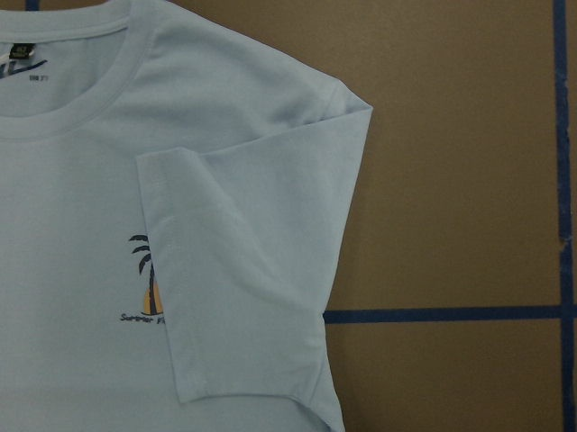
Pixel [45, 306] sits 29 cm from the camera.
The picture puts pixel [499, 158] at a depth of 31 cm.
The camera's distance to pixel [435, 390] comes out to 30 cm.
The distance from pixel [499, 158] to pixel [197, 31] is 24 cm.
Pixel [183, 268] and pixel [464, 373] are 22 cm apart.
The distance between the lens and pixel [464, 373] is 30 cm.
